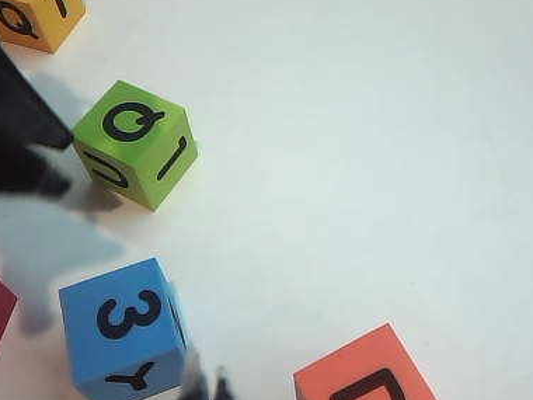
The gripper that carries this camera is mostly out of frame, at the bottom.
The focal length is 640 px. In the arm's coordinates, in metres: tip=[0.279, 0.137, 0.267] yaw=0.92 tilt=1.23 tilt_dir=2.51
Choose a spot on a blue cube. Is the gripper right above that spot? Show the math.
Blue cube: at (125, 336)
Spot straight below the gripper: below the picture
Offset right in the picture ≈ -0.074 m
Offset up in the picture ≈ 0.088 m
Picture right, in the arm's axes = (cos(yaw), sin(yaw)) = (cos(0.92), sin(0.92)) = (0.606, 0.796)
Picture up, in the arm's axes = (-sin(yaw), cos(yaw)) = (-0.796, 0.606)
Move = offset right × picture right + offset up × picture up = -0.074 × (0.606, 0.796) + 0.088 × (-0.796, 0.606) = (-0.115, -0.006) m
Target = tip + move = (0.279, 0.137) + (-0.115, -0.006) = (0.164, 0.131) m
Distance to move = √((-0.115)² + (-0.006)²) = 0.115 m
Lined up (within 0.02 m)? 0.115 ≥ 0.02, so no
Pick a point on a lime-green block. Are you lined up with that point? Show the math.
Lime-green block: at (135, 143)
Spot straight below the gripper: below the picture
Offset right in the picture ≈ -0.086 m
Offset up in the picture ≈ 0.201 m
Picture right, in the arm's axes = (cos(yaw), sin(yaw)) = (cos(0.92), sin(0.92)) = (0.606, 0.796)
Picture up, in the arm's axes = (-sin(yaw), cos(yaw)) = (-0.796, 0.606)
Move = offset right × picture right + offset up × picture up = -0.086 × (0.606, 0.796) + 0.201 × (-0.796, 0.606) = (-0.212, 0.053) m
Target = tip + move = (0.279, 0.137) + (-0.212, 0.053) = (0.067, 0.190) m
Distance to move = √((-0.212)² + 0.053²) = 0.219 m
Lined up (within 0.02 m)? 0.219 ≥ 0.02, so no
